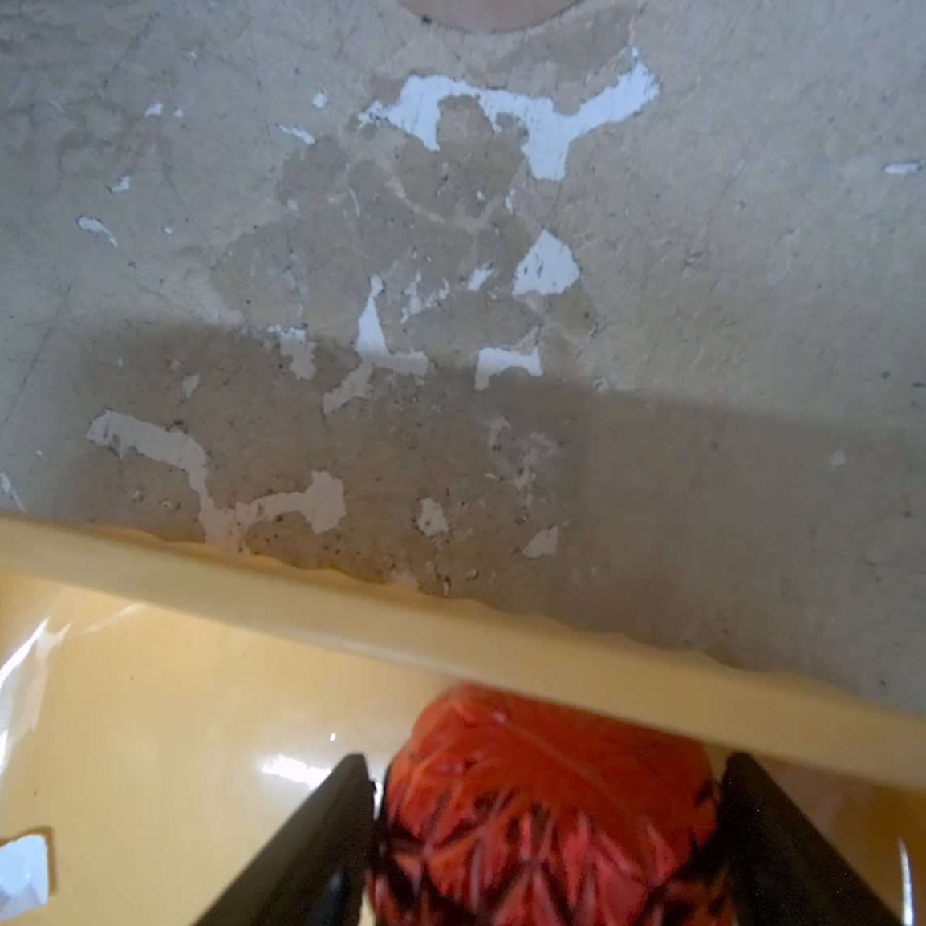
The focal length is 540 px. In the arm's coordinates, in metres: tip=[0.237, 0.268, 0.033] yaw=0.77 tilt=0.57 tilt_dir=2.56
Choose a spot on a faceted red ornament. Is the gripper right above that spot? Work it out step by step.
Faceted red ornament: at (550, 810)
Where the gripper would land: (547, 788)
Error right in the picture ≈ 0.004 m
Error up in the picture ≈ 0.009 m, ignoring height (the point only appears below the landing spot because of the viewpoint)
Picture right, in the arm's axes = (cos(yaw), sin(yaw)) = (cos(0.77), sin(0.77)) = (0.718, 0.696)
Picture up, in the arm's axes = (-sin(yaw), cos(yaw)) = (-0.696, 0.718)
Move = error right * picture right + error up * picture up = 0.004 * (0.718, 0.696) + 0.009 * (-0.696, 0.718) = (-0.003, 0.009) m
Target = tip + move = (0.237, 0.268) + (-0.003, 0.009) = (0.234, 0.277) m
Length of the move = sqrt((-0.003)^2 + 0.009^2) = 0.009 m
Lined up (within 0.02 m)? 0.009 < 0.02, so yes
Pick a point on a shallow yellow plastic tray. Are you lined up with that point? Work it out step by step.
Shallow yellow plastic tray: at (106, 690)
Where the gripper would land: (547, 788)
Error right in the picture ≈ -0.108 m
Error up in the picture ≈ 0.006 m
Picture right, in the arm's axes = (cos(yaw), sin(yaw)) = (cos(0.77), sin(0.77)) = (0.718, 0.696)
Picture up, in the arm's axes = (-sin(yaw), cos(yaw)) = (-0.696, 0.718)
Move = error right * picture right + error up * picture up = -0.108 * (0.718, 0.696) + 0.006 * (-0.696, 0.718) = (-0.082, -0.071) m
Target = tip + move = (0.237, 0.268) + (-0.082, -0.071) = (0.155, 0.197) m
Length of the move = sqrt((-0.082)^2 + (-0.071)^2) = 0.108 m
Lined up (within 0.02 m)? 0.108 >= 0.02, so no
